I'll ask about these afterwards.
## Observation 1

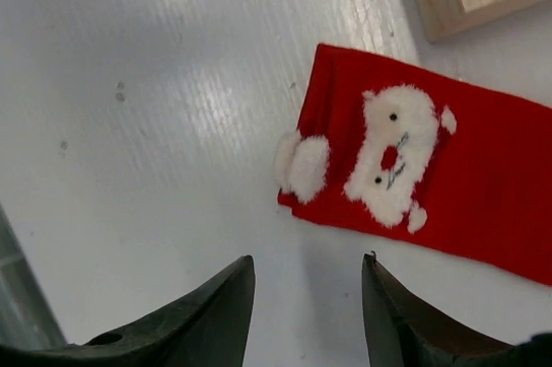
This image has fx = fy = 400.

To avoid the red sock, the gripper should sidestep left.
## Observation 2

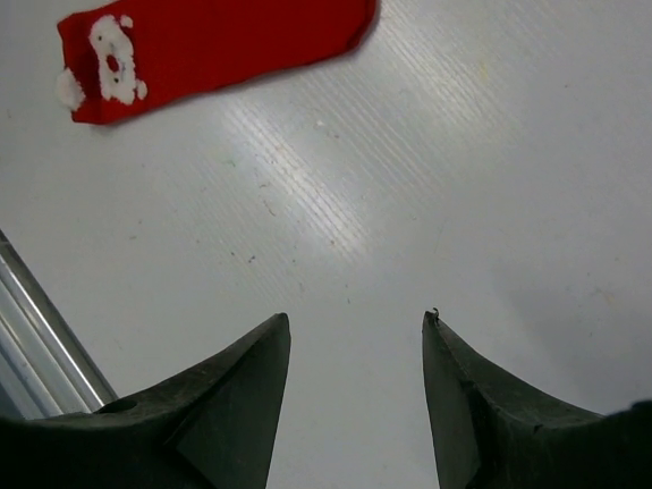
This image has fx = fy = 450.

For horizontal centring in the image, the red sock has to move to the right.
